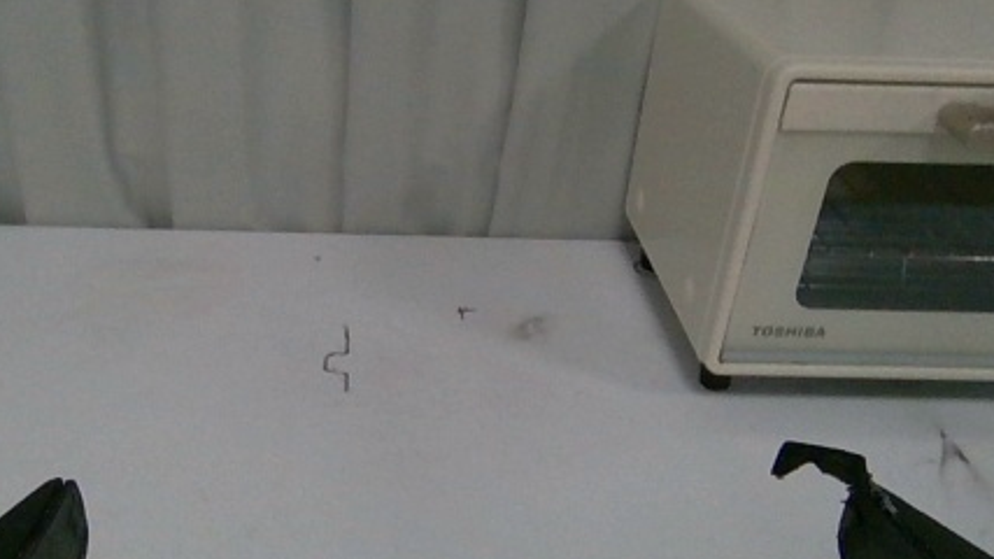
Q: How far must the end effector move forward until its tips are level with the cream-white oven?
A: About 33.8 centimetres, forward only.
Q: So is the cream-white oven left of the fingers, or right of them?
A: Right, no doubt.
